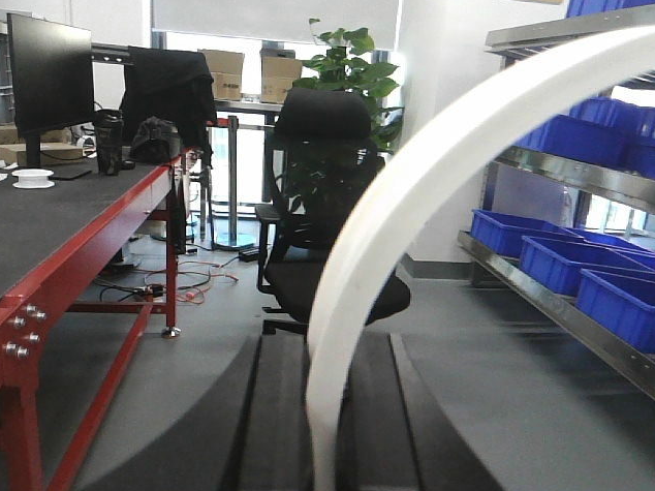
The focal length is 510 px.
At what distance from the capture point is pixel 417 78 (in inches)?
120.18

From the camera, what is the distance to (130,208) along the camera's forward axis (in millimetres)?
1399

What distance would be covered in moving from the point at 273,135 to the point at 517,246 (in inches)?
51.62

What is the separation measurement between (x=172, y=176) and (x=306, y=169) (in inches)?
21.49

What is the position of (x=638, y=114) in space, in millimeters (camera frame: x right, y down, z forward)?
(1353, -572, 2258)

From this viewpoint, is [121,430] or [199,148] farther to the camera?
[199,148]

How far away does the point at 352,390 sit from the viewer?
87mm

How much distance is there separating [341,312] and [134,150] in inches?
79.66

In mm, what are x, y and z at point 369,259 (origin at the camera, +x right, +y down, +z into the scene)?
(7, 2, 81)

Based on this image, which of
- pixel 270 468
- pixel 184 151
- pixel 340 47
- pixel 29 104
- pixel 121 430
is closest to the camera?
pixel 270 468

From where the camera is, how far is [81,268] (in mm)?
1044

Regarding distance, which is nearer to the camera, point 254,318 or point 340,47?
point 254,318

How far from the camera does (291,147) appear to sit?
2.105 metres

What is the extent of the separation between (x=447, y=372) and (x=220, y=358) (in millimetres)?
932

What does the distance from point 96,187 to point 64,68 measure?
416 millimetres

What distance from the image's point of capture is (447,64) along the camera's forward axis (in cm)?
273.6

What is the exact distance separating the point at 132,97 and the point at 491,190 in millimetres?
1916

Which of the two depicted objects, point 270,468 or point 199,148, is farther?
point 199,148

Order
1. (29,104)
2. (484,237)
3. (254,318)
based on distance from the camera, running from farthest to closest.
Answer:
1. (484,237)
2. (254,318)
3. (29,104)

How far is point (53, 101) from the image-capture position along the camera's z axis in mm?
1537

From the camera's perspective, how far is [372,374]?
0.091m

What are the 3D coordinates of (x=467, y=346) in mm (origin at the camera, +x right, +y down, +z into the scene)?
(632, 457, 2373)

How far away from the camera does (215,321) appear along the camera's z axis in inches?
93.96
